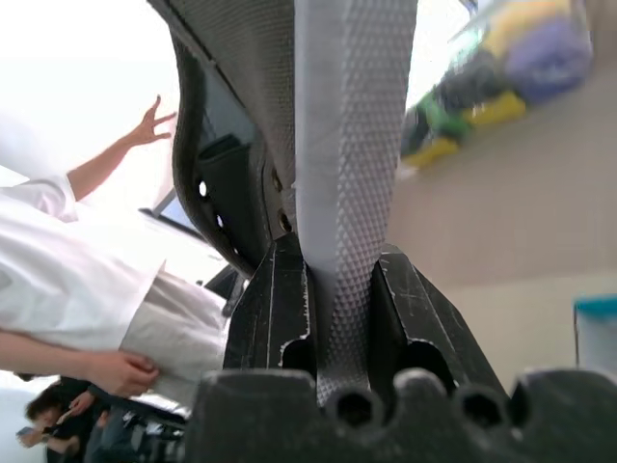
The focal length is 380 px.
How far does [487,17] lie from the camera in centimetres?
39.9

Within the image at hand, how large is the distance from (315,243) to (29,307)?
2.921 ft

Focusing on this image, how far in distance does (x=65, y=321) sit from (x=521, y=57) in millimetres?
881

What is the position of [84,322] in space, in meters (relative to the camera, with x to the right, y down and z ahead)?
(-0.457, 0.191, 0.784)

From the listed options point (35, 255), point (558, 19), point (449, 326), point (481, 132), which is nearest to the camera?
point (449, 326)

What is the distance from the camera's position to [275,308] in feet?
0.204

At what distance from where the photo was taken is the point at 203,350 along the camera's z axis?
0.875 m

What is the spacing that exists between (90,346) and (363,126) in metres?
0.896

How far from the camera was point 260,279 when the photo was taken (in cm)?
7.1

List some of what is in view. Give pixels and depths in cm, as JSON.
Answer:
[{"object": "white shirt", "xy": [67, 281], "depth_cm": 78.9}]

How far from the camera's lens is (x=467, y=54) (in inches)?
15.03

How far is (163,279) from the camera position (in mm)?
939

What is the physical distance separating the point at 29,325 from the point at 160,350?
0.258m

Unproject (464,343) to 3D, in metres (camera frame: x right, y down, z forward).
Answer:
(0.026, 0.018, 0.061)

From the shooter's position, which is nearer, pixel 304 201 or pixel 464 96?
pixel 304 201

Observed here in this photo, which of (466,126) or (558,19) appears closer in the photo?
(558,19)

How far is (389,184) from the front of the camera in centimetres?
6.7

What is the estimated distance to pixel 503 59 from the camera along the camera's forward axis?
36.0 centimetres
